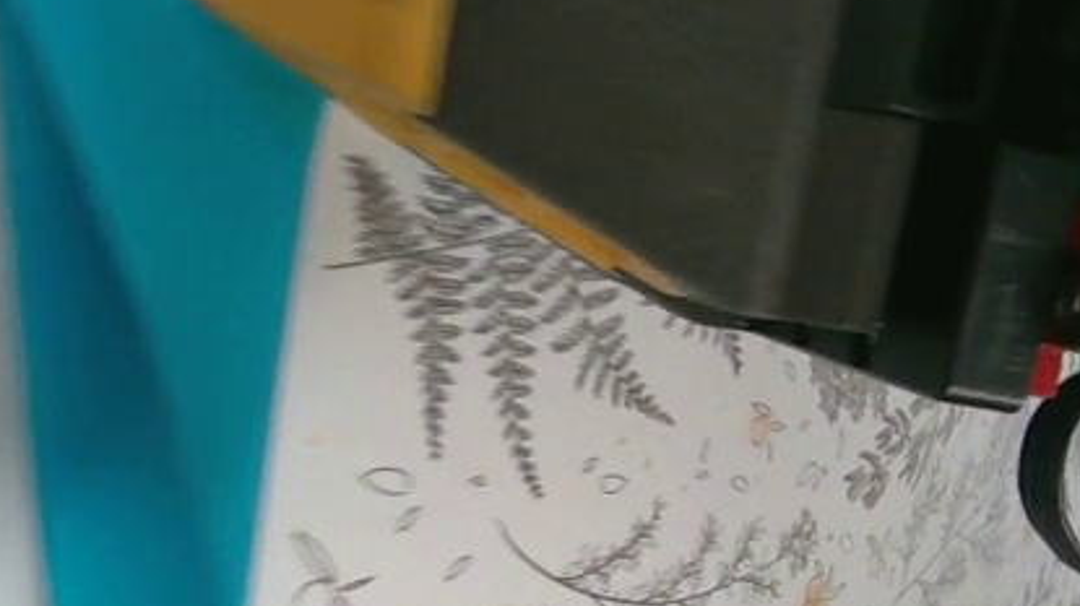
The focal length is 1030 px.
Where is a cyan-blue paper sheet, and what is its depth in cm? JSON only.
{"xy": [160, 136], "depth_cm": 12.1}
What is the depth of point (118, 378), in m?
0.121
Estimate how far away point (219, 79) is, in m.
0.125
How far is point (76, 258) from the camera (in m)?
0.116
